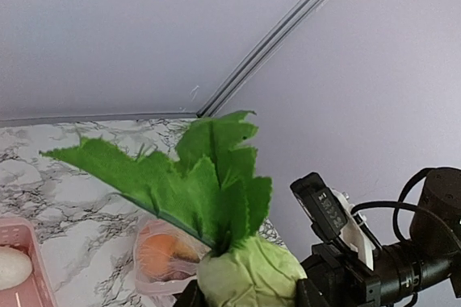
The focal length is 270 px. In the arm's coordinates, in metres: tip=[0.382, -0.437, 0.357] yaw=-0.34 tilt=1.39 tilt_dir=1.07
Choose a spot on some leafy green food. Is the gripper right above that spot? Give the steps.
Leafy green food: at (207, 192)
Where the gripper would land: (250, 291)
Error right in the picture ≈ -0.033 m
Error up in the picture ≈ 0.020 m
Picture right, in the arm's axes = (cos(yaw), sin(yaw)) = (cos(-0.34), sin(-0.34)) = (0.943, -0.333)
Picture up, in the arm's axes = (-sin(yaw), cos(yaw)) = (0.333, 0.943)
Move = error right * picture right + error up * picture up = -0.033 * (0.943, -0.333) + 0.020 * (0.333, 0.943) = (-0.024, 0.030) m
Goal = tip + move = (0.382, -0.437) + (-0.024, 0.030) = (0.358, -0.407) m
Distance to move = sqrt((-0.024)^2 + 0.030^2) = 0.038 m
Lined up (within 0.02 m)? 0.038 >= 0.02, so no
